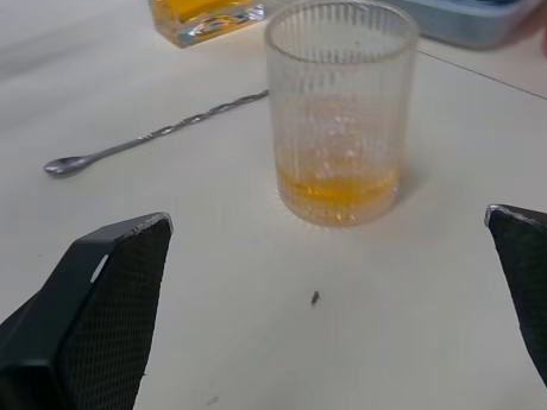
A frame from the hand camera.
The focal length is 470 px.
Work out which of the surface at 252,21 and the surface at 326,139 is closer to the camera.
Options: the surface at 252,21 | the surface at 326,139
the surface at 326,139
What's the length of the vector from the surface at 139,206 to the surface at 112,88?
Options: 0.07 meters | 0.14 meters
0.14 meters
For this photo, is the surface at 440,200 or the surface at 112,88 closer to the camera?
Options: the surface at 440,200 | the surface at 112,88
the surface at 440,200
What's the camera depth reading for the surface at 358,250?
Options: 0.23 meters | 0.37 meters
0.23 meters
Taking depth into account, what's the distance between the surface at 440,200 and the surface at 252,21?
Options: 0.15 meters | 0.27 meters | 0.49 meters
0.27 meters
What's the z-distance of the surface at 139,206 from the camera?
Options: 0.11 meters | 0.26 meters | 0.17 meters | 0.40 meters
0.26 meters
